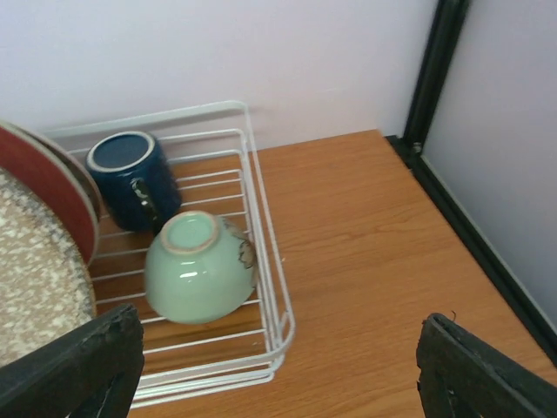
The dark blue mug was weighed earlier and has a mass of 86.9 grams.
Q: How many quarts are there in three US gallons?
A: There are 12 quarts in three US gallons.
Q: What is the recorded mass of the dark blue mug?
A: 86.9 grams
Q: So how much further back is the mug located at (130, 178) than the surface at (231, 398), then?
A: 5.6 cm.
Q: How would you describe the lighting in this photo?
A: Soft and fairly dim
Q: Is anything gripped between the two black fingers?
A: No, there is nothing gripped between the fingers.
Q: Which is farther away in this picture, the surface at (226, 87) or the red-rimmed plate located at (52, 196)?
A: The surface at (226, 87).
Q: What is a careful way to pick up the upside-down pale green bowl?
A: Grip it gently by its raised foot ring and lift it straight up so it doesn't knock against anything.
